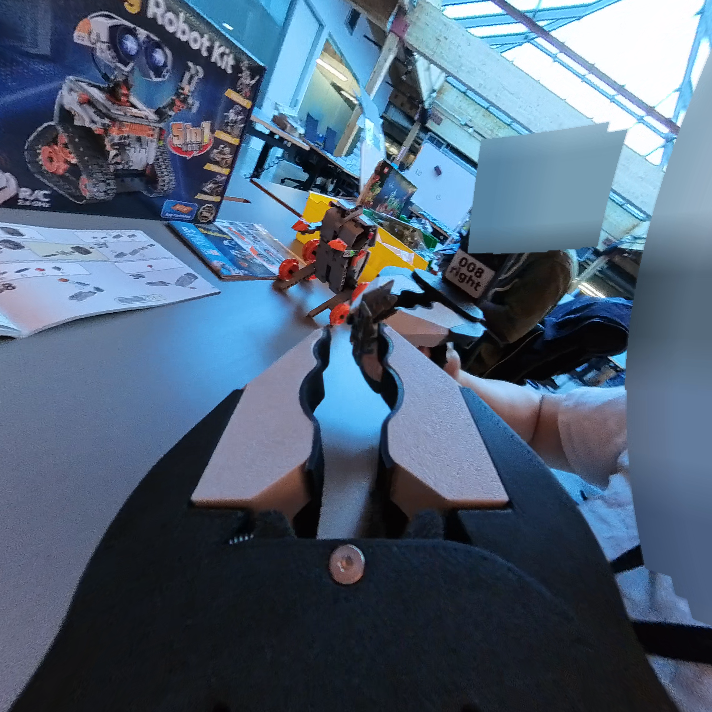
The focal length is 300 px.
**Question:** Which of point column 241, row 115 and point column 222, row 600 is the camera farther from?
**Answer:** Point column 241, row 115 is further.

**Question:** how far point column 630, row 607 from point column 222, row 600
**Answer:** roughly 11.8 inches

**Question:** which is deeper point column 497, row 448 or point column 331, row 709
**Answer:** It would be point column 497, row 448.

**Question:** Tell me if point column 255, row 357 is beyond 7.8 inches from the camera.
**Answer:** yes

**Question:** How far is point column 241, row 115 away from point column 255, row 357?
**Answer:** Around 13.5 inches, point to point.

